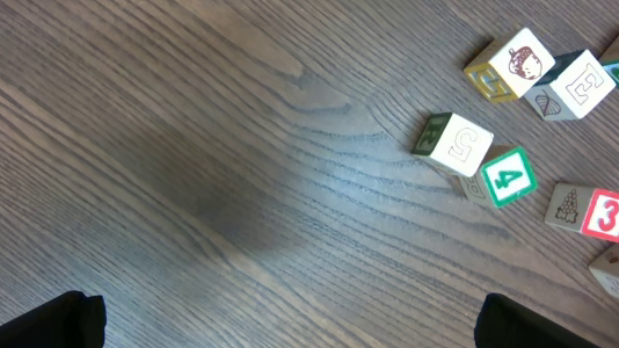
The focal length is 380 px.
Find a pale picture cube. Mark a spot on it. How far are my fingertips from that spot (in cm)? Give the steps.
Where the fingertips would meet: at (272, 315), depth ≈ 9.5 cm
Pale picture cube: at (577, 84), depth ≈ 22.5 cm
Forward = object depth - fingertip depth = 22.5 - 9.5 = 13.0 cm
Right of the fingertips ≈ 18.3 cm
Down from the fingertips ≈ -9.3 cm
Total distance = √(forward² + right² + down²) = √(13.0² + 18.3² + (-9.3)²) = 24.3 cm
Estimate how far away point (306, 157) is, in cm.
25.2
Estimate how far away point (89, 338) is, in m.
0.10
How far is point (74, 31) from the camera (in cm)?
23.5
